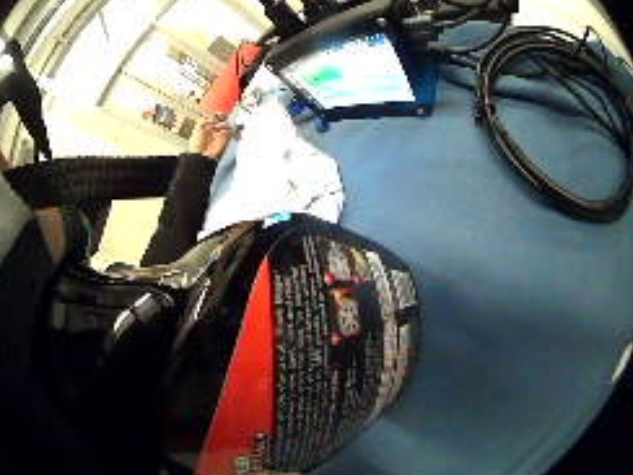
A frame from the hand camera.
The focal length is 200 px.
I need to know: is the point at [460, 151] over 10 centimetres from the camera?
Yes.
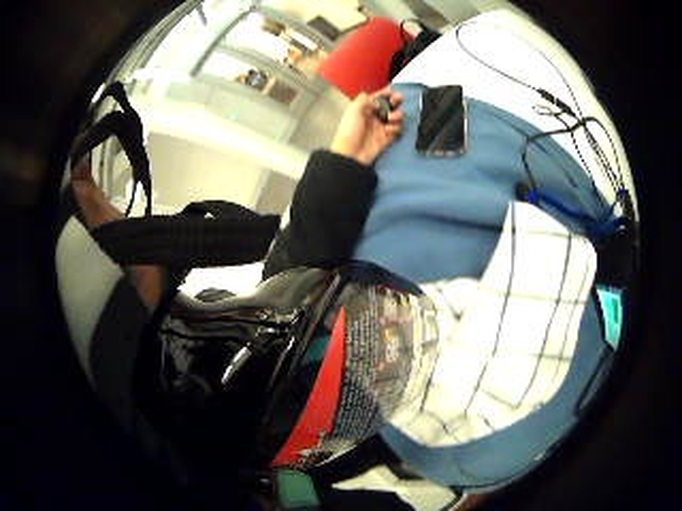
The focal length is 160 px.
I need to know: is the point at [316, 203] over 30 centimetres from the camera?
No.
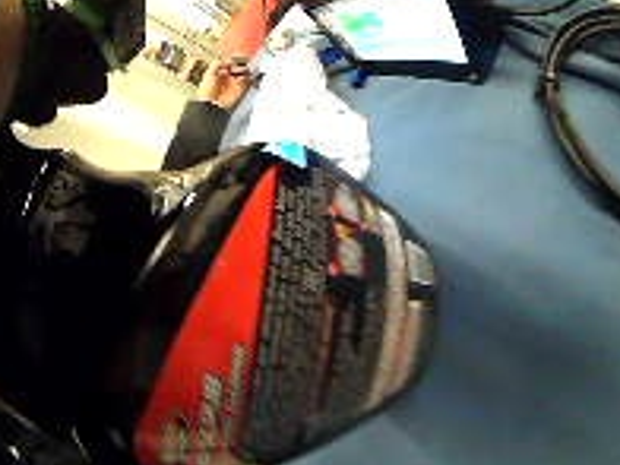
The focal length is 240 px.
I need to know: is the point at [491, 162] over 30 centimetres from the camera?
No.
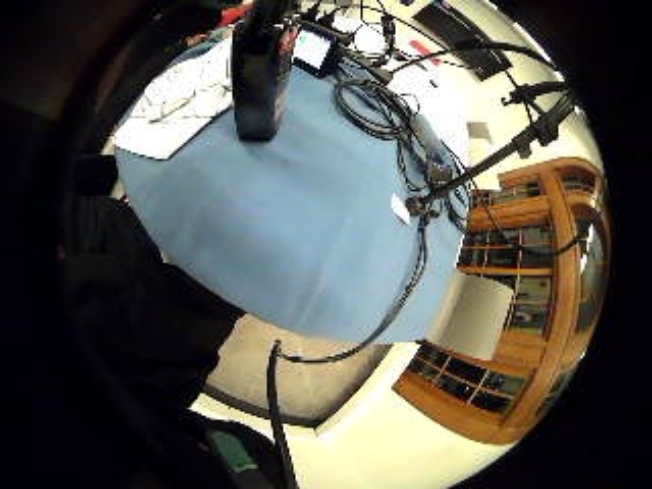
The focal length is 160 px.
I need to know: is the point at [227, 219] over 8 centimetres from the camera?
Yes.
